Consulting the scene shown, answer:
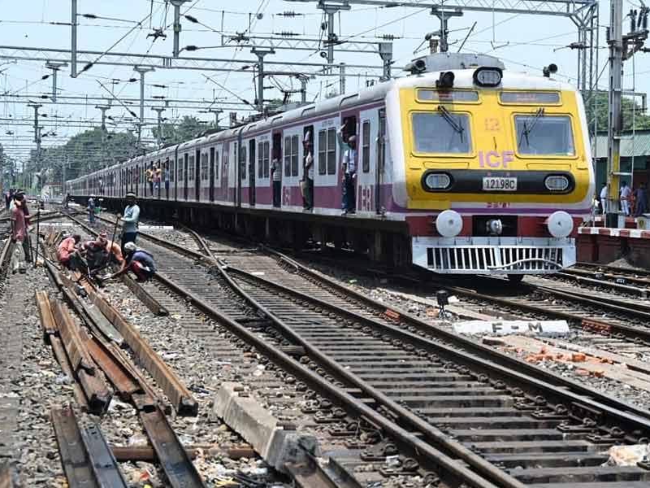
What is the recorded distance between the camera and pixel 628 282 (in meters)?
17.1

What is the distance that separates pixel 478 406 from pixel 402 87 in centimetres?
791

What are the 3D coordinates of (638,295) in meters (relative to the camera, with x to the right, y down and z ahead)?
(4.33, 0.71, 15.14)

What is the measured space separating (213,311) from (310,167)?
7.03 metres

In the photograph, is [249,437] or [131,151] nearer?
[249,437]

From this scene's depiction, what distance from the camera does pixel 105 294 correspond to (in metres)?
15.0

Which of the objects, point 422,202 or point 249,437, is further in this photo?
point 422,202

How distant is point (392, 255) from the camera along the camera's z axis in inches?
661

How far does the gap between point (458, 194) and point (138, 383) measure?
25.1 ft

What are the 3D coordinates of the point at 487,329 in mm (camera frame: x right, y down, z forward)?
(1651, 869, 11116)

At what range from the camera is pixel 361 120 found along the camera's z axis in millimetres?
15987

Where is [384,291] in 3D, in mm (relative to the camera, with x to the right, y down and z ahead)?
(815, 649, 14985)

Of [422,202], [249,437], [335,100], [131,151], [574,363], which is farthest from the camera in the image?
[131,151]

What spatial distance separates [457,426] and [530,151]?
8.79 m

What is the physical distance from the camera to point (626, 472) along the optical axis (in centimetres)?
556

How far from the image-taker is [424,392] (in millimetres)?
7595

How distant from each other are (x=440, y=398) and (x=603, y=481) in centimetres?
192

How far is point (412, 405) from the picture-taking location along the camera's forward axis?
7.24 metres

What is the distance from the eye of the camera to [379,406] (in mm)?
7157

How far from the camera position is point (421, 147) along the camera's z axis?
572 inches

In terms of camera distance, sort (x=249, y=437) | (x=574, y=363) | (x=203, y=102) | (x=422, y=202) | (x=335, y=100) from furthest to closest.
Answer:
(x=203, y=102)
(x=335, y=100)
(x=422, y=202)
(x=574, y=363)
(x=249, y=437)

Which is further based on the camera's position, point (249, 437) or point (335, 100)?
point (335, 100)

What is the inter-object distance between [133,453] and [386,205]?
9237mm
